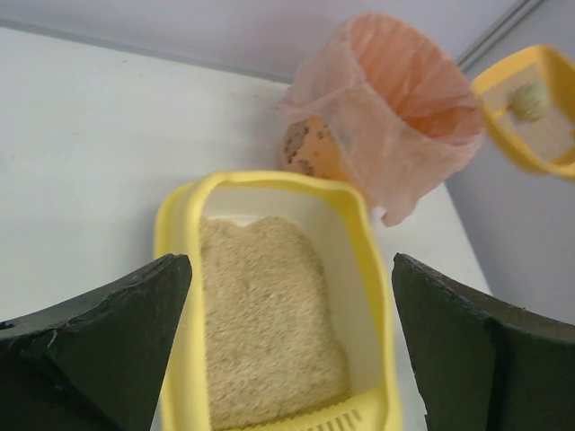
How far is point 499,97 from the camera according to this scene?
0.298 metres

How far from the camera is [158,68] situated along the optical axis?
599 millimetres

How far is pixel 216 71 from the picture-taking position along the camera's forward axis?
2.155ft

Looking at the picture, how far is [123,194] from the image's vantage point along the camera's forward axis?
0.476 meters

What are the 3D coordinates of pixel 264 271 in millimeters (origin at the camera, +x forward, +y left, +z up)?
(499, 33, -74)

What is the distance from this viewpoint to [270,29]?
0.635 metres

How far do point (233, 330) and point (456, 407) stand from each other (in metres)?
0.380

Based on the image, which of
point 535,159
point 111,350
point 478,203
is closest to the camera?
point 111,350

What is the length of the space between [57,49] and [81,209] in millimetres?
277

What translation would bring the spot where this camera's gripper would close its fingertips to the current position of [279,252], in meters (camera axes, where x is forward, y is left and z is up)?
(0.377, 0.012, -0.032)

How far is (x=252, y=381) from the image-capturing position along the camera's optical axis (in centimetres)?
41.3

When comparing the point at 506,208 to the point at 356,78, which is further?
the point at 506,208

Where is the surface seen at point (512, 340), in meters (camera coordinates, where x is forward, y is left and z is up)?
(0.068, -0.044, -0.024)

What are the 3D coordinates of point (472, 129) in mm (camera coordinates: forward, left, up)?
(492, -259, 126)

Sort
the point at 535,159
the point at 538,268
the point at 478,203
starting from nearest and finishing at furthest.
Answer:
1. the point at 535,159
2. the point at 538,268
3. the point at 478,203

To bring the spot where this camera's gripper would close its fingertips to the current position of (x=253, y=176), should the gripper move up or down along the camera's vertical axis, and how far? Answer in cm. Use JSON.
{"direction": "up", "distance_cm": 6.7}

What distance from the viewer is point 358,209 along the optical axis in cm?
45.3

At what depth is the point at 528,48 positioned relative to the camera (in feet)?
0.964

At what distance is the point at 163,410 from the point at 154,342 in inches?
10.06

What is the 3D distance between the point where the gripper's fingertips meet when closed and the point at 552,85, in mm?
297

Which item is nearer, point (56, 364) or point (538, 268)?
point (56, 364)

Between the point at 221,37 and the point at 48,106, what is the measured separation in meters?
0.307

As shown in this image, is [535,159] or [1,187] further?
[1,187]

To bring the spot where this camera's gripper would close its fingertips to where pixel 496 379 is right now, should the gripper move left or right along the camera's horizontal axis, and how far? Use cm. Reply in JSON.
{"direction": "right", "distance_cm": 4.4}

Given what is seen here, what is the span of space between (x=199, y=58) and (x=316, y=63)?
0.995 feet

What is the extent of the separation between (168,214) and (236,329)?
0.550 feet

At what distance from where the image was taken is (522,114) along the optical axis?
0.965ft
